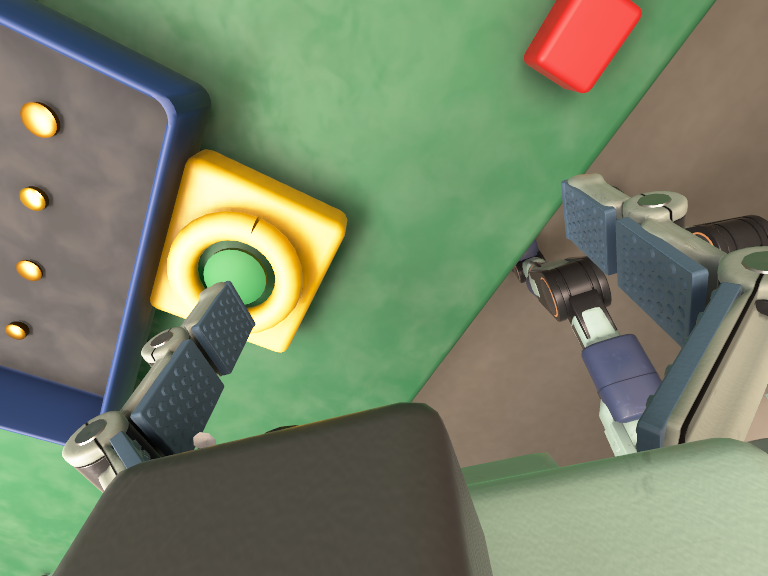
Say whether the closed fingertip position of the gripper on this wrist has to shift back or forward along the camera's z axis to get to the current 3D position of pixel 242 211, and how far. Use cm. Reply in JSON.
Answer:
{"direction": "forward", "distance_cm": 17.1}

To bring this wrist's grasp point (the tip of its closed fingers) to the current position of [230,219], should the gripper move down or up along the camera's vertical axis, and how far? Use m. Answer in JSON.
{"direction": "up", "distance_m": 0.042}

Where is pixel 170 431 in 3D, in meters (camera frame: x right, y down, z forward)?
(-0.063, 0.042, 0.122)

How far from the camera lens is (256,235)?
0.329 m

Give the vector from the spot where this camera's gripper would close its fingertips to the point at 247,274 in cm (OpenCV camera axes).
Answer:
(-11.9, 0.1, 17.5)

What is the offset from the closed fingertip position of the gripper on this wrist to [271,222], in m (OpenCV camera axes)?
(-0.099, -0.043, 0.176)

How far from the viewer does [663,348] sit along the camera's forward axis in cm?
141.5

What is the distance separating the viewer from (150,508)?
0.032 meters

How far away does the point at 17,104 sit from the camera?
1.086ft

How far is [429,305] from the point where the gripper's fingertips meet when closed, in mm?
281

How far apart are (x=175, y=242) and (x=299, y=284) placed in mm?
104

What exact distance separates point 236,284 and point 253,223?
0.057m

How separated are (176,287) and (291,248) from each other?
0.102 metres

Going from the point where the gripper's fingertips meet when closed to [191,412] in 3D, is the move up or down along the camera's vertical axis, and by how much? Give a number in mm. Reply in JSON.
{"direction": "down", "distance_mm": 53}

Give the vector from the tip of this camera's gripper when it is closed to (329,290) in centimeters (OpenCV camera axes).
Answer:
(-6.2, 1.5, 26.4)

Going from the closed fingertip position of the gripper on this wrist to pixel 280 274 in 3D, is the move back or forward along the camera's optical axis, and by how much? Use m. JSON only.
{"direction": "forward", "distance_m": 0.173}

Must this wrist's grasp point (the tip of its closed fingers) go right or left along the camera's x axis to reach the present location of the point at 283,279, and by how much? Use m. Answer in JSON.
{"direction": "left", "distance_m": 0.089}

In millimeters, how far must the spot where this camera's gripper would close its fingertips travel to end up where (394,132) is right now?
220

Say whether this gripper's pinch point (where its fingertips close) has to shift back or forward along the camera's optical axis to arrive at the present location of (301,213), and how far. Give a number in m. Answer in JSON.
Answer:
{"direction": "forward", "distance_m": 0.174}

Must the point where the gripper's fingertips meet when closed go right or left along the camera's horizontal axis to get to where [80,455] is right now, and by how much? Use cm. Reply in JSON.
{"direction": "left", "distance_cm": 8.2}
